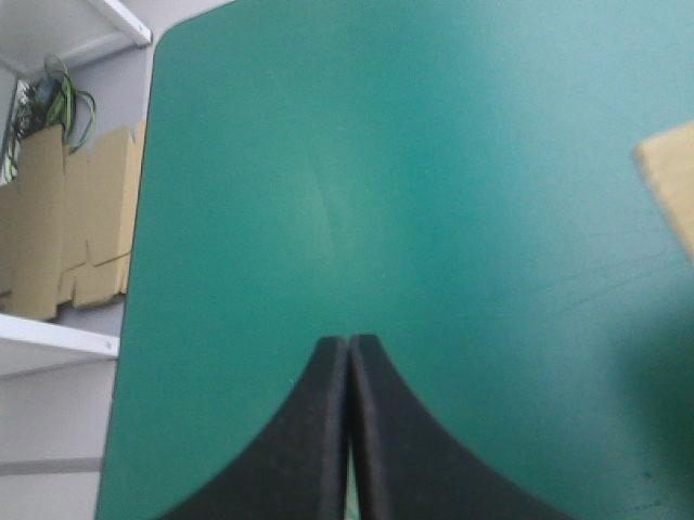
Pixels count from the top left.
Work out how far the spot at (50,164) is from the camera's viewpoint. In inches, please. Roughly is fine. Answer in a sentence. From the viewpoint of this photo, the spot at (50,164) is 83 in away.
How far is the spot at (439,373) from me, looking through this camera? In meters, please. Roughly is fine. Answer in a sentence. The spot at (439,373) is at a depth of 0.33 m.
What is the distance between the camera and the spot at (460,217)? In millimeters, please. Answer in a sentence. In this image, the depth of the spot at (460,217) is roughly 363 mm.
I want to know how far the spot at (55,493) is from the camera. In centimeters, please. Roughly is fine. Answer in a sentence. The camera sees the spot at (55,493) at a depth of 147 cm.
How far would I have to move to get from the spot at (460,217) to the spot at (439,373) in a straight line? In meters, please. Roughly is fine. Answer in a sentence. The 3D distance between the spot at (460,217) and the spot at (439,373) comes to 0.10 m.
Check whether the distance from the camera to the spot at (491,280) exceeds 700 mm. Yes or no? no
